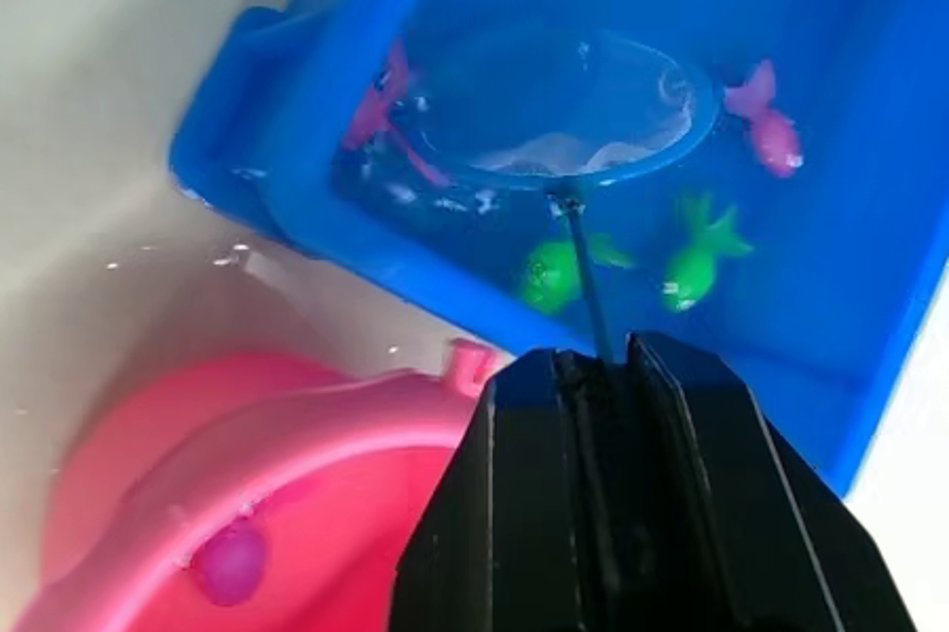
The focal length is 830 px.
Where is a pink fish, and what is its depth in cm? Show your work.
Position in the image: (776, 142)
Edge pixels: (746, 81), (791, 172)
Span in pixels = sqrt((791 - 746)^2 + (172 - 81)^2) = 102 px
Real span ≈ 3.2 cm
Distance from the camera = focal length * real span / span in pixels = 830 * 3.2 / 102 = 26.0 cm
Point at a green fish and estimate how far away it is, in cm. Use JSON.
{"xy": [692, 275], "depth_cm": 26.0}
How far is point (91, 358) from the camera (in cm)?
18.2
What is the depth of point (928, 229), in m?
0.228
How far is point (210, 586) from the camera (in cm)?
18.2
